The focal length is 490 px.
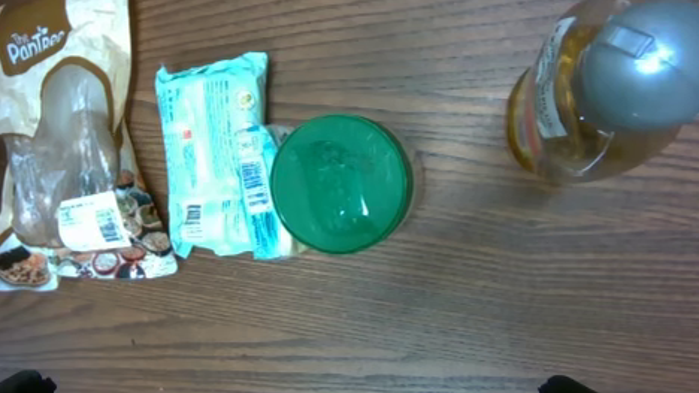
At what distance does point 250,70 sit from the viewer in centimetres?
29.8

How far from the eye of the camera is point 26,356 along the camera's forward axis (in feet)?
1.249

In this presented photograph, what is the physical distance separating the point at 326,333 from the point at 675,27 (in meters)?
0.255

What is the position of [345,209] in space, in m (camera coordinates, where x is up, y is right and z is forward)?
(-0.006, -0.002, 0.226)

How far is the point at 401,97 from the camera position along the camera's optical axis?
29.9 cm

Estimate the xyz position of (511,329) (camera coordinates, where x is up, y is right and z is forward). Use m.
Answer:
(-0.079, 0.095, 0.292)

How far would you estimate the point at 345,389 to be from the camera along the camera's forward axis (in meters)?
0.318

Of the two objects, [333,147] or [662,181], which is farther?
[662,181]

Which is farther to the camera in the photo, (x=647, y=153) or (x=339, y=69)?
(x=339, y=69)

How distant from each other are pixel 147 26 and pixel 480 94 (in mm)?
231

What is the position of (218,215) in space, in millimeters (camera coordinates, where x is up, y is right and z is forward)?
(-13, -86, 311)

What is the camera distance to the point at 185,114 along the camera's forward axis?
302 mm

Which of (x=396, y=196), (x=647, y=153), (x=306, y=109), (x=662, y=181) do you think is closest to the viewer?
(x=647, y=153)

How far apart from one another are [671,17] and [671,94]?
0.058 feet

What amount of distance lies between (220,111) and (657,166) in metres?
0.247

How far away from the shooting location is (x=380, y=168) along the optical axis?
8.66 inches

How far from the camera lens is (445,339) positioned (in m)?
0.301

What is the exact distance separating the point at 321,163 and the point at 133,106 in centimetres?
19.1

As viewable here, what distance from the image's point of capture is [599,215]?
278 millimetres

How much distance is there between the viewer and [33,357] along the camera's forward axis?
37.9 centimetres

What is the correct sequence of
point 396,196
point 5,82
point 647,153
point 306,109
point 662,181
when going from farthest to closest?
point 5,82 > point 306,109 > point 662,181 > point 396,196 > point 647,153

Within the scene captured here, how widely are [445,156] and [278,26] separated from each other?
135 millimetres

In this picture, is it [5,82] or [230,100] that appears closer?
[230,100]
